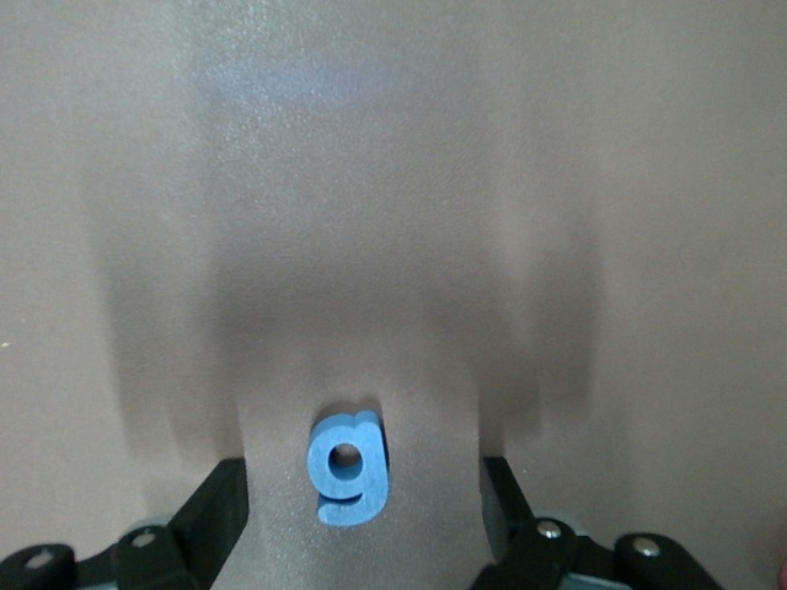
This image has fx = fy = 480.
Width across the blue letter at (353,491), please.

around 0.9 in

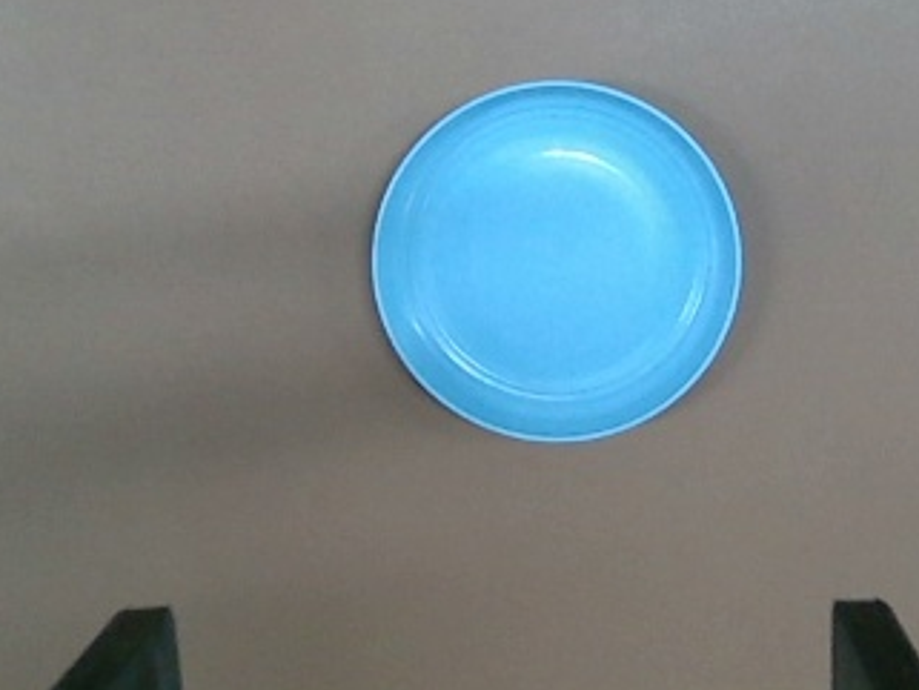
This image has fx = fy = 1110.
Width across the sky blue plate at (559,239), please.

around 7.8 in

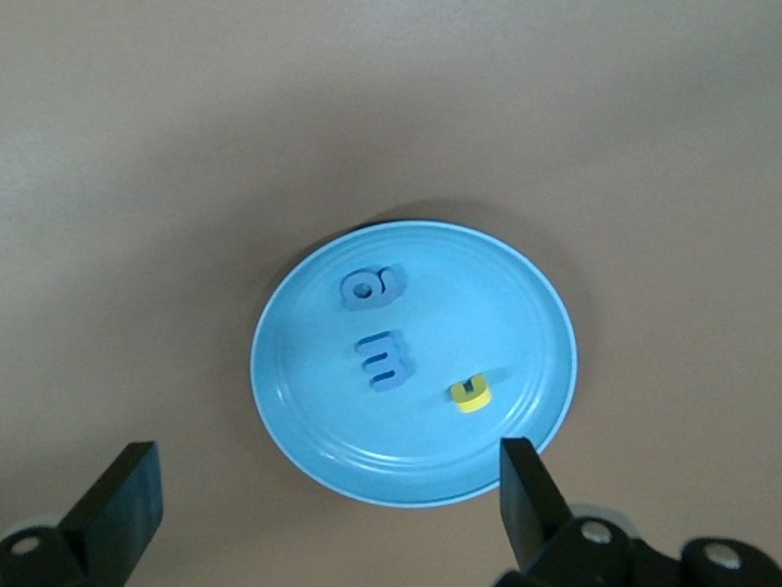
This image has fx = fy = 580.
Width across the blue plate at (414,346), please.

around 7.7 in

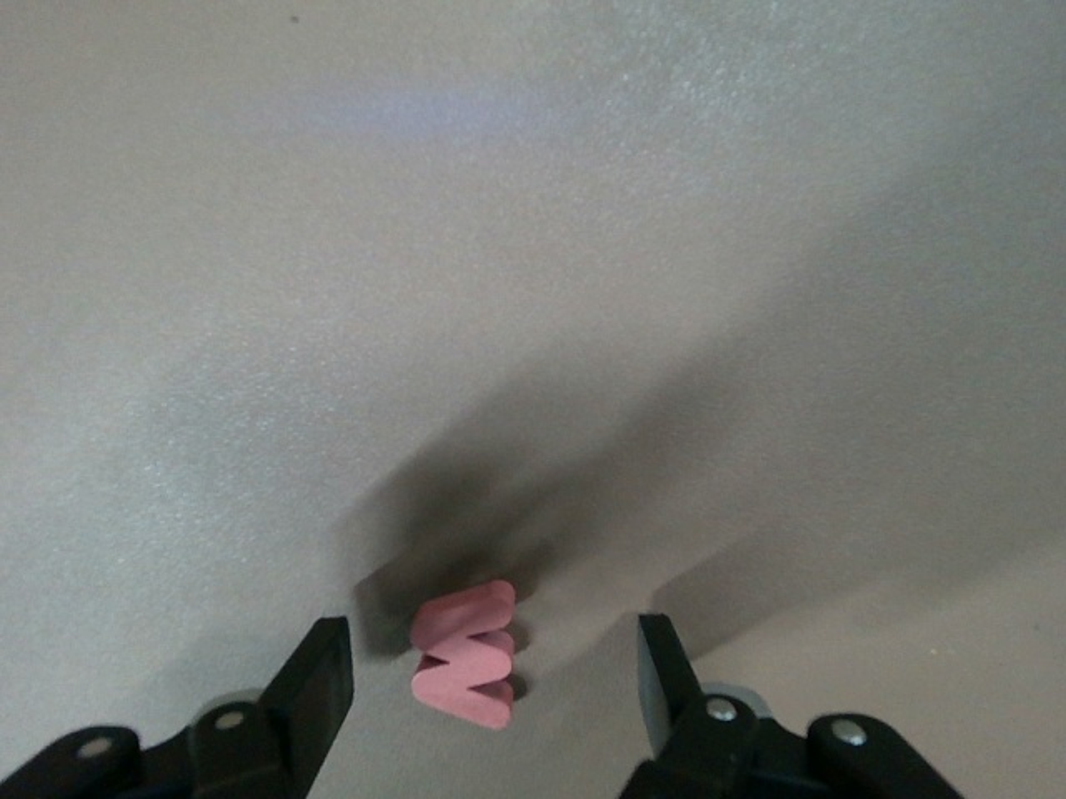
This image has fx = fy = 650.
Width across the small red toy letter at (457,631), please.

around 0.9 in

